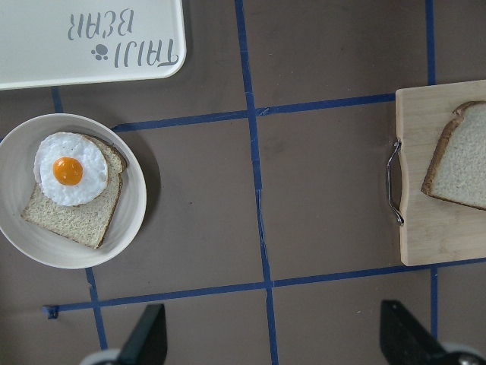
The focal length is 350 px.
(1) To fix the centring error on the plate at 49,249, should the camera be rotated right or left?
Solution: left
(2) Does the fried egg at 70,163 appear somewhere other than left of the photo's centre?
Solution: no
